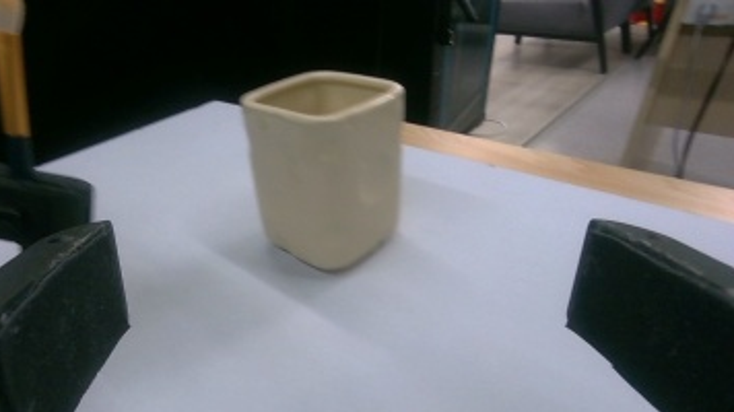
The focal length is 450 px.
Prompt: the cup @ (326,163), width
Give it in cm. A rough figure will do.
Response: Something like 10 cm.

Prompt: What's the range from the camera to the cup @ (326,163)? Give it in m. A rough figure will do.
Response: Around 0.25 m.

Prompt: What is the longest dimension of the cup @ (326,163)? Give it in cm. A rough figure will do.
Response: My estimate is 14 cm.

